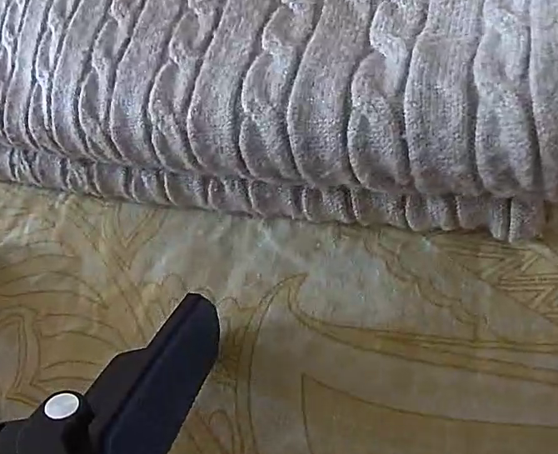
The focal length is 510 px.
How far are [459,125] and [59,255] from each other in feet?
0.431

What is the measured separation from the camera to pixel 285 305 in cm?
13.1

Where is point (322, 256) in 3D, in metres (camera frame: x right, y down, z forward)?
(0.011, 0.008, 0.135)

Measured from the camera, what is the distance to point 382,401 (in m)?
0.112

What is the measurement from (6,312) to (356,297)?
0.117 metres

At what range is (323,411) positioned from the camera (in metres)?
0.115

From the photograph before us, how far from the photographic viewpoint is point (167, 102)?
0.128 m

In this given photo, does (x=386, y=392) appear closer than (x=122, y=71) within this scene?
Yes

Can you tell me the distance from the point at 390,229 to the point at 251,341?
46 mm

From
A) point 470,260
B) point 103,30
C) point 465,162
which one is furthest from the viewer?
point 103,30

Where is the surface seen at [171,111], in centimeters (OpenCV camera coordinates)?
(-2.8, -2.8, 12.7)

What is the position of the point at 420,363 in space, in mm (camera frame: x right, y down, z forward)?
(31, 32, 114)

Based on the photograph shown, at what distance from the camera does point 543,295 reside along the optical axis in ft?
0.369

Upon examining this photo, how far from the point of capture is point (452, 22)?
0.105 m

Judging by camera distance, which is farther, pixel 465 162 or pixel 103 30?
pixel 103 30

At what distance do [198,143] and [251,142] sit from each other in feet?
0.050

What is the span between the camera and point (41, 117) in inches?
5.83

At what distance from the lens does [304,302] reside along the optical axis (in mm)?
130

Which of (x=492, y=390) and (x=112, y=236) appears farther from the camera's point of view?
(x=112, y=236)

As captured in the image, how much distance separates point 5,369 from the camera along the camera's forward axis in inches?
5.69

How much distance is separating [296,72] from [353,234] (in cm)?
4.5

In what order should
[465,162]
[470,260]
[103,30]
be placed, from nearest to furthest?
1. [465,162]
2. [470,260]
3. [103,30]

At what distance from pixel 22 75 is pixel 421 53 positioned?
131 millimetres
